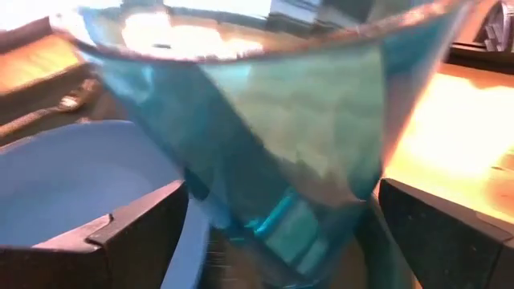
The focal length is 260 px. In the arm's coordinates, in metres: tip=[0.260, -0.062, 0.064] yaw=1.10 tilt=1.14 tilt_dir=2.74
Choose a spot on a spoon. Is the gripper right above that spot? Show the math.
Spoon: at (72, 101)
Where the gripper would land: (295, 260)
Error right in the picture ≈ -0.259 m
Error up in the picture ≈ 0.203 m
Picture right, in the arm's axes = (cos(yaw), sin(yaw)) = (cos(1.10), sin(1.10)) = (0.454, 0.891)
Picture up, in the arm's axes = (-sin(yaw), cos(yaw)) = (-0.891, 0.454)
Move = error right × picture right + error up × picture up = -0.259 × (0.454, 0.891) + 0.203 × (-0.891, 0.454) = (-0.298, -0.139) m
Goal = tip + move = (0.260, -0.062) + (-0.298, -0.139) = (-0.038, -0.201) m
Distance to move = √((-0.298)² + (-0.139)²) = 0.329 m
Lined up (within 0.02 m)? 0.329 ≥ 0.02, so no
